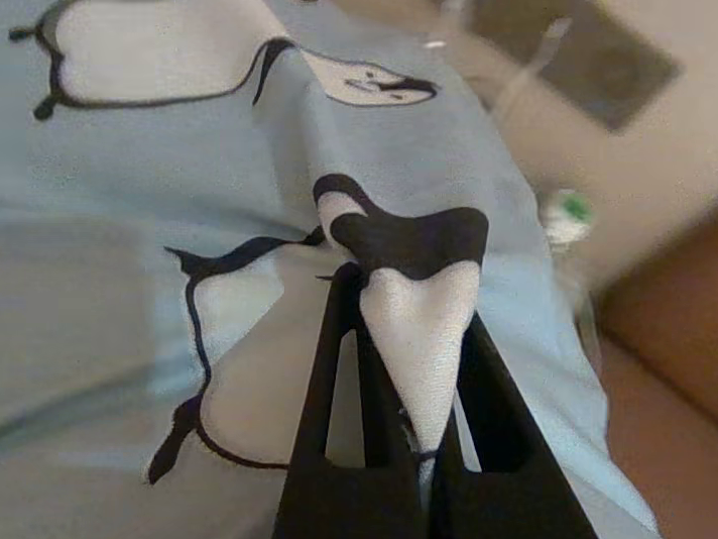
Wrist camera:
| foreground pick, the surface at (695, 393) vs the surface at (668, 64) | surface at (668, 64) |
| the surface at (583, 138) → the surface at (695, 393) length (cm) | 35 |
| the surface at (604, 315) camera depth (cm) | 79 |
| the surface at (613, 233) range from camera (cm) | 73 |
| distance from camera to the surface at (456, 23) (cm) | 66 |
